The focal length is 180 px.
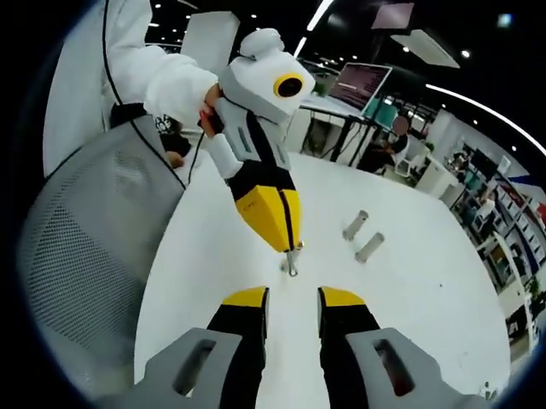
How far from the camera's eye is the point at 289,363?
15.3 cm

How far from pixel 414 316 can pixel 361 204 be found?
30.7cm

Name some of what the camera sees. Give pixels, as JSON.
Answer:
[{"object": "pin", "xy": [293, 262]}]

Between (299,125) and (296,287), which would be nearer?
(296,287)

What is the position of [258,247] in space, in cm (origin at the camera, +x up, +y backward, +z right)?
(-5.9, -27.1, -4.1)

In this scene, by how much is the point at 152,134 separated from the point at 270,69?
0.784 ft

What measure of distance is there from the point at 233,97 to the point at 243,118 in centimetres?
2.2

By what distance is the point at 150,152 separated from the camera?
0.229 metres

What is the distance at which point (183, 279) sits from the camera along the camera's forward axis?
19.7 cm

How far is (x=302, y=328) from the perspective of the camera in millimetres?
192

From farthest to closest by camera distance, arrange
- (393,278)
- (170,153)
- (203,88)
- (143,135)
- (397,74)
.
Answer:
1. (397,74)
2. (170,153)
3. (393,278)
4. (143,135)
5. (203,88)

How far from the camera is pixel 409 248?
364mm

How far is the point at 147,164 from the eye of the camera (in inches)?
8.87

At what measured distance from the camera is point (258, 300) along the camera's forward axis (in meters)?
0.089

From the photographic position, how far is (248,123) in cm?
16.1

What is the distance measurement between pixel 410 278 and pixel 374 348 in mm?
353

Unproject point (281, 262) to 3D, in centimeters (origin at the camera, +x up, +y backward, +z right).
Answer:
(-8.0, -26.1, -0.5)

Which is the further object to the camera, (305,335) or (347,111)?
(347,111)
